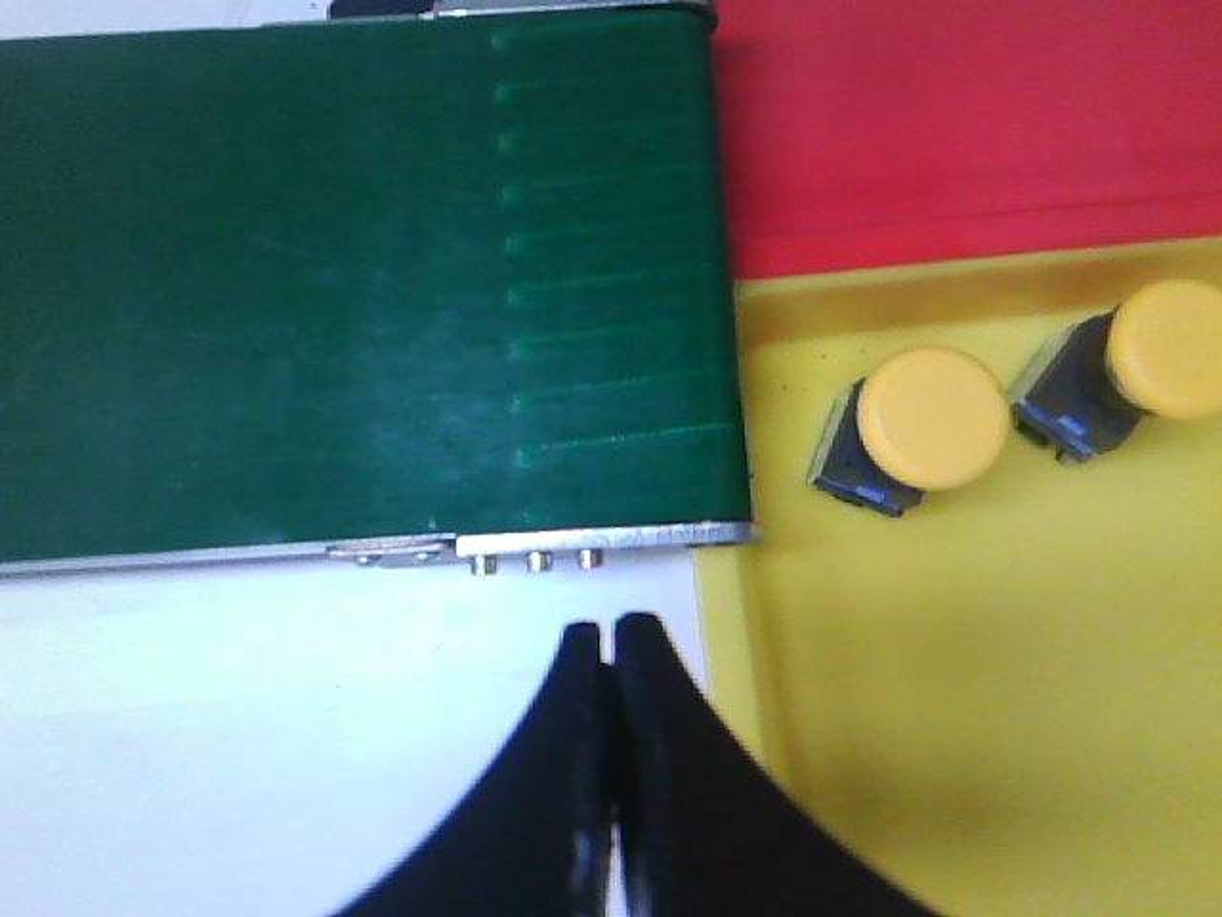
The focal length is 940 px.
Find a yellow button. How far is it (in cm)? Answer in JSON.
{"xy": [930, 405], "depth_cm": 24.2}
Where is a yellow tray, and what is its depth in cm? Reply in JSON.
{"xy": [978, 679], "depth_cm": 30.4}
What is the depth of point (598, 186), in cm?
25.8
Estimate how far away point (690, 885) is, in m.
0.063
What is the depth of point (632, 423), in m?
0.248
